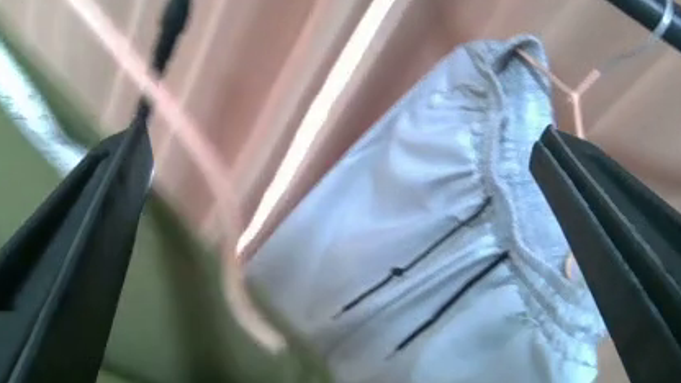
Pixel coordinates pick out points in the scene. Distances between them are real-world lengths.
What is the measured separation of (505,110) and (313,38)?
38.0cm

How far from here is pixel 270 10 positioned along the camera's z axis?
2.690 ft

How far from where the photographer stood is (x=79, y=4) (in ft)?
3.628

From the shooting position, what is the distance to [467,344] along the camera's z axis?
416 mm

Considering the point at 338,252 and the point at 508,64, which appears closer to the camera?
the point at 508,64

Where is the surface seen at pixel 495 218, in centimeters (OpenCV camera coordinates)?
(12.5, 2.2, 44.5)

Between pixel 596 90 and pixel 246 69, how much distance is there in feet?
1.781

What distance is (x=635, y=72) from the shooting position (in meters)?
0.560

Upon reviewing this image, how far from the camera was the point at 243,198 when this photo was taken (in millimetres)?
986

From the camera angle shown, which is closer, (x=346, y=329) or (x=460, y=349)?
(x=460, y=349)

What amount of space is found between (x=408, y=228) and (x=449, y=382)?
179mm

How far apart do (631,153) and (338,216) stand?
36.8cm

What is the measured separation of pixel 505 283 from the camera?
411 mm

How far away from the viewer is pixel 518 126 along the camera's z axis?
1.593 ft

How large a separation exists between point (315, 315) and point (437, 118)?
1.013ft

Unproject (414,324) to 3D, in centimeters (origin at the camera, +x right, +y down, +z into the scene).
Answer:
(6.9, 12.3, 50.6)

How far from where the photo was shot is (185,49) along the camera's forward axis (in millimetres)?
999

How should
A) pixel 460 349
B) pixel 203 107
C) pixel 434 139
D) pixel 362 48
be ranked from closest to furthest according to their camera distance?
pixel 460 349 → pixel 434 139 → pixel 362 48 → pixel 203 107

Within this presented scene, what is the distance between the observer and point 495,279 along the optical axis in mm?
421

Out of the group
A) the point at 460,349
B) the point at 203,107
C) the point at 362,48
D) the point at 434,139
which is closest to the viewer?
the point at 460,349

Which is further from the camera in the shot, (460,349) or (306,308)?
(306,308)

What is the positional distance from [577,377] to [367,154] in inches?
16.46

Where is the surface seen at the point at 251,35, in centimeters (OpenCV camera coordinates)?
(-14.4, -25.3, 85.3)
